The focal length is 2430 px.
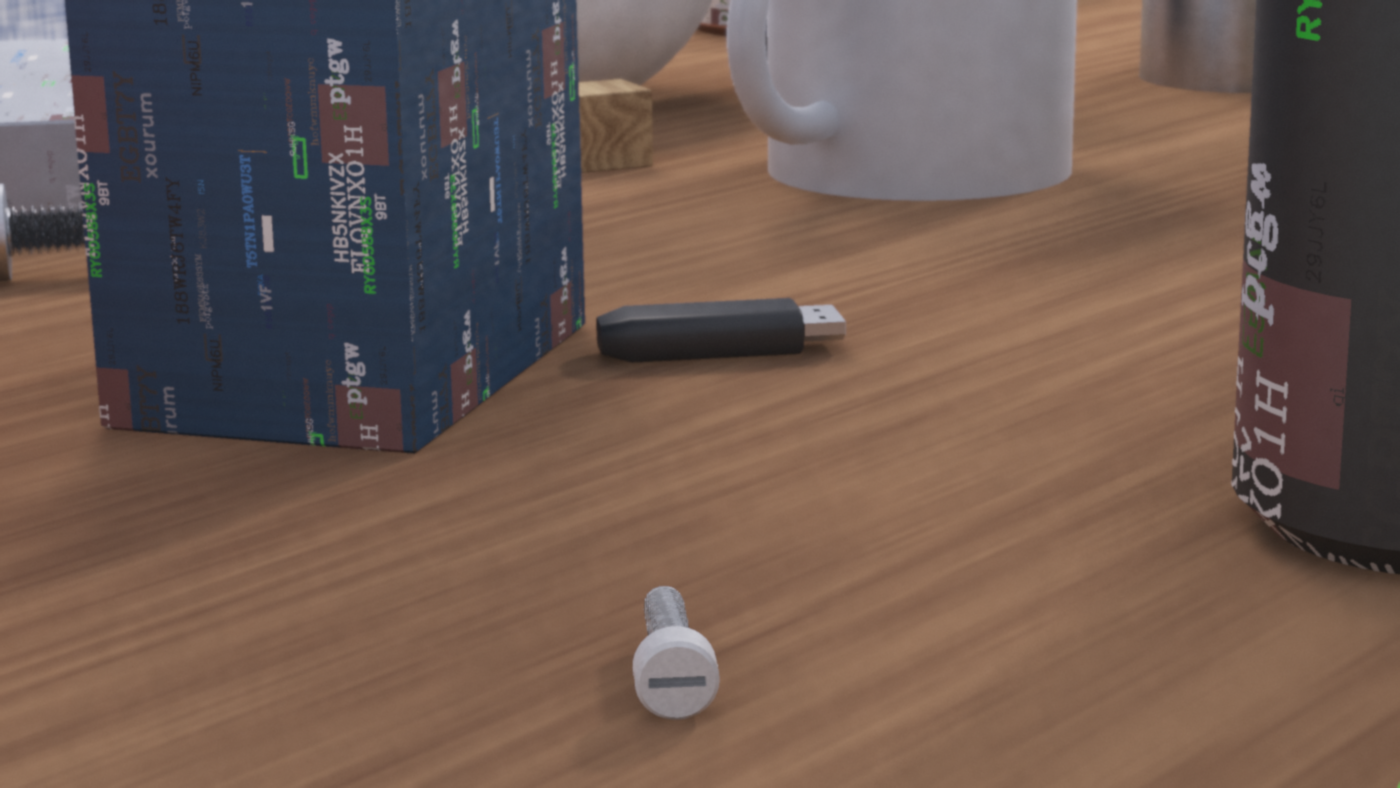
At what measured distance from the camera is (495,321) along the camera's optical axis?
18.69 inches

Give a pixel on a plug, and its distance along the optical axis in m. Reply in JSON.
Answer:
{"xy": [715, 329], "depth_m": 0.497}

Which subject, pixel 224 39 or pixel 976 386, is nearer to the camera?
pixel 224 39

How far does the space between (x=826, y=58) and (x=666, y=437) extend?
226mm

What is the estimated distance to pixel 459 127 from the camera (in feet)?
1.476

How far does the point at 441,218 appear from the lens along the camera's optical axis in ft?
1.459

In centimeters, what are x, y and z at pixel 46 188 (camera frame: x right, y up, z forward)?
(-16.7, 5.3, 62.1)

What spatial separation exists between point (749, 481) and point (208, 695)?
11.9 centimetres

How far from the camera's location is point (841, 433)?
0.451 m

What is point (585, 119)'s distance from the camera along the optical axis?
0.689 metres

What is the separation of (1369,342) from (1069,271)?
0.209 meters

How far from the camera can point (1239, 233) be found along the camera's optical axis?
1.992ft

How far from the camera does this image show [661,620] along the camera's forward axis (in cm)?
34.0

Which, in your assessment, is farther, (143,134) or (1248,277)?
(143,134)

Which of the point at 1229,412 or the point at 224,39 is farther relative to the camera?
the point at 1229,412

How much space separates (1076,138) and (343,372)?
35.2 cm

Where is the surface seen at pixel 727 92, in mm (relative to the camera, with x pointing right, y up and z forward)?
(9, 102, 825)

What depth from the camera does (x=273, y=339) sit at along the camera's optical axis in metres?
0.443
